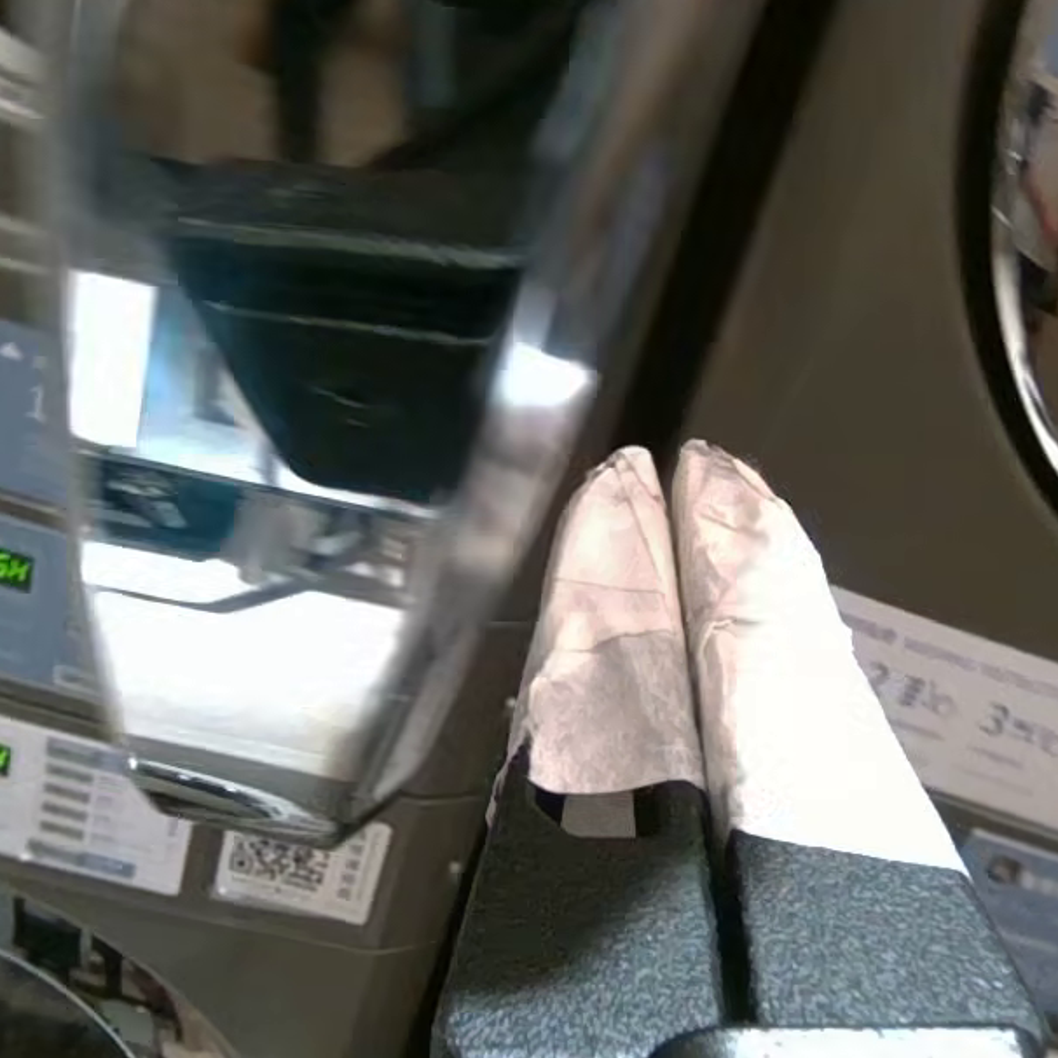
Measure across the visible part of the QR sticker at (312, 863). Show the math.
True size ≈ 10.3 cm
Endpoints: (222, 847), (380, 876)
Apparent size = √((380 - 222)² + (876 - 847)²) = 161 px
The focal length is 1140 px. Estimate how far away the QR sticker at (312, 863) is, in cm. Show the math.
Depth = focal length × true size / apparent size = 1140 × 10.3 / 161 = 72.9 cm
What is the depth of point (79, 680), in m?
0.670
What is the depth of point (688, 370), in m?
0.601
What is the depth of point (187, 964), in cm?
77.2
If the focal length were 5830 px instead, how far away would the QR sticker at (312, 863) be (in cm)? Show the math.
Depth = focal length × true size / apparent size = 5830 × 10.3 / 161 = 373.0 cm
